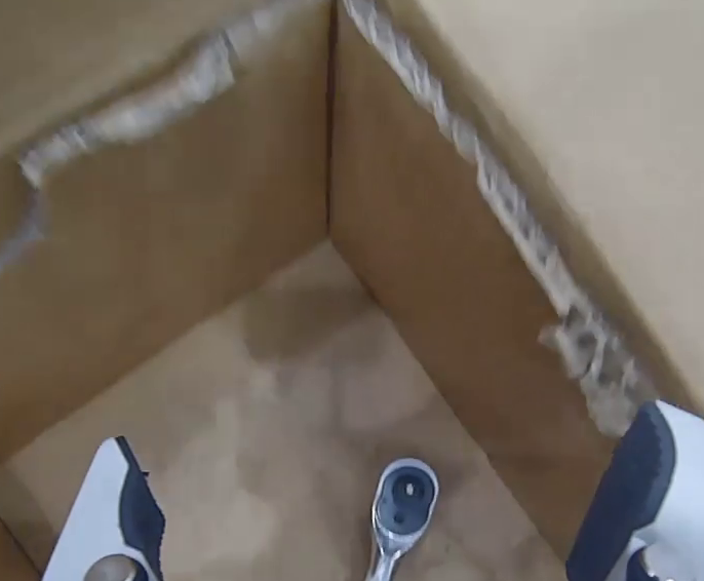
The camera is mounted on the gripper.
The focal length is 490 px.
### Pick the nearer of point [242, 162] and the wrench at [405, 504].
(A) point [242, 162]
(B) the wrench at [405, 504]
A

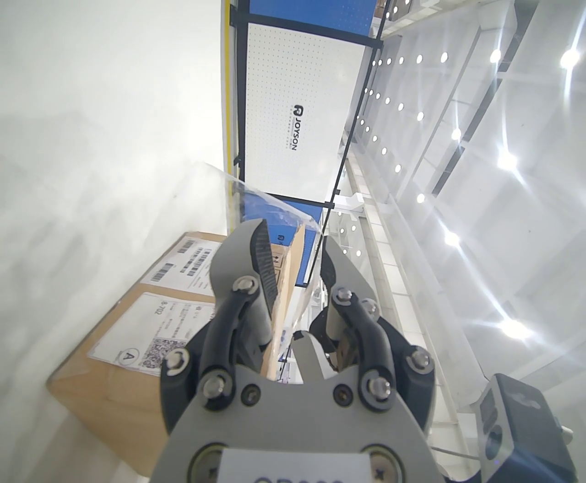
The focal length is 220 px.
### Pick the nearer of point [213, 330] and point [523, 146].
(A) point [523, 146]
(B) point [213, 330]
B

